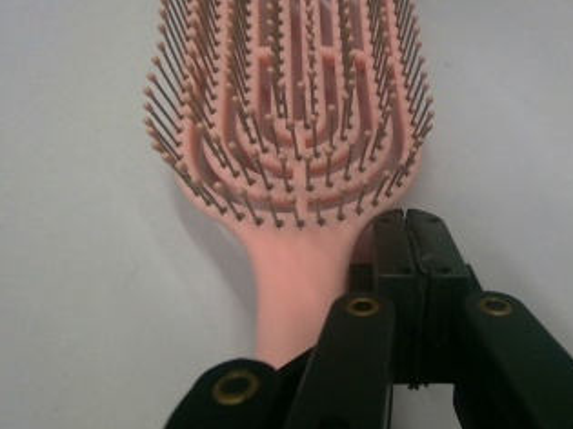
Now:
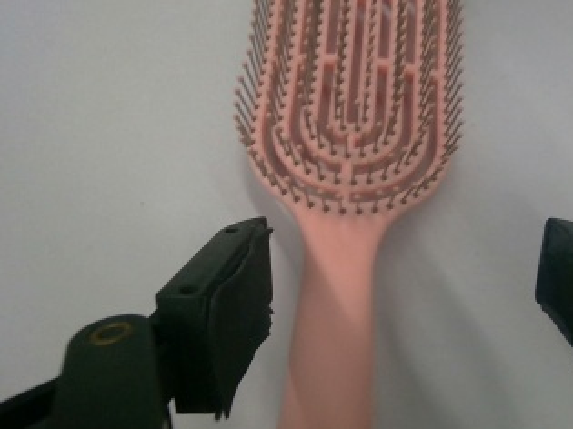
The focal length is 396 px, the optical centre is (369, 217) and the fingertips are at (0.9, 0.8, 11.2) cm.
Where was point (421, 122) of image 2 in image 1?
[347, 81]
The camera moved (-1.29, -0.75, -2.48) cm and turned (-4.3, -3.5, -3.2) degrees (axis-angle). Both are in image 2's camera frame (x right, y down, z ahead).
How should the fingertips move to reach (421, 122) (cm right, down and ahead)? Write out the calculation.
Same point in image 1: (347, 81)
Lens distortion: small
Without the rotation = (347, 81) rotated by (4.3, 3.5, 3.2) degrees = (380, 47)
Disparity in y = 47 - 122 = -75 px
Pixels from centre = 47 - 217 = -170 px
Depth = (focal length * move down - pixels from centre * move ahead) / disparity = (396 * (-0.75) - (-170) * (-2.48)) / (-75) = (-297 - 421.6) / (-75) = -718.6 / (-75) = 9.6 cm
Right of the camera = (x - centre x) * depth / focal length = (421 - 369) * 9.6 / 396 = 1.3 cm
Down from the camera = (y - centre y) * depth / focal length = (122 - 217) * 9.6 / 396 = -2.3 cm
Offset = (right, down, depth) - fingertips = (1.3, -2.3, 9.6) - (0.9, 0.8, 11.2) = (0.4, -3.1, -1.6) cm
Between the fingers? no
